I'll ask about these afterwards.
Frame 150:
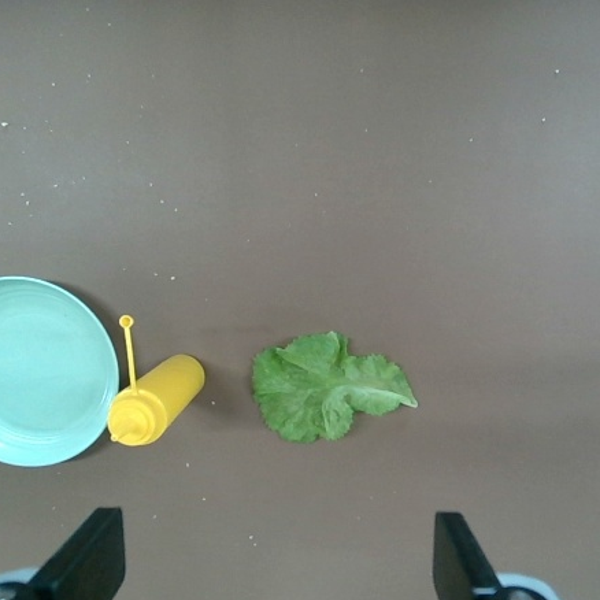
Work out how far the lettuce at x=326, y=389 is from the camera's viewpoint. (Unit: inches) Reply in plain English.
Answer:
Somewhere near 21.6 inches.
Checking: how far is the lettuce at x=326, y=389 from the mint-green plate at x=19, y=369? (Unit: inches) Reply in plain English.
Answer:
That's roughly 12.8 inches.
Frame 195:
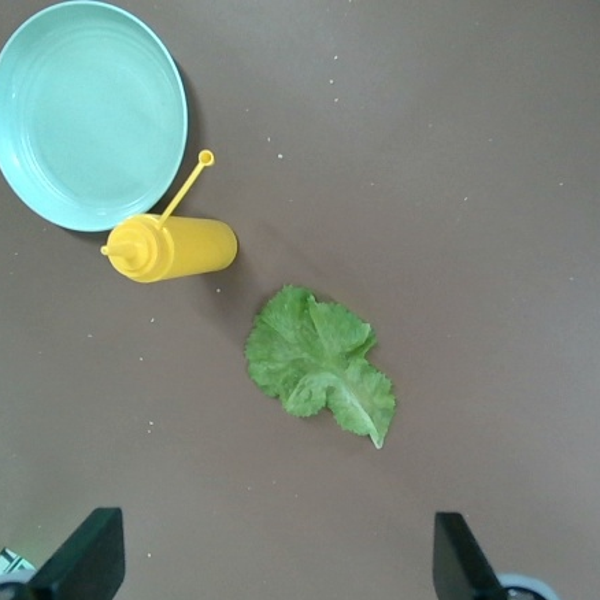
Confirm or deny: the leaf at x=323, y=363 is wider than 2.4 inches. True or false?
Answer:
true
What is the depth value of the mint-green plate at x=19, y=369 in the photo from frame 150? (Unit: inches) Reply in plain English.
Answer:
That's 21.8 inches.
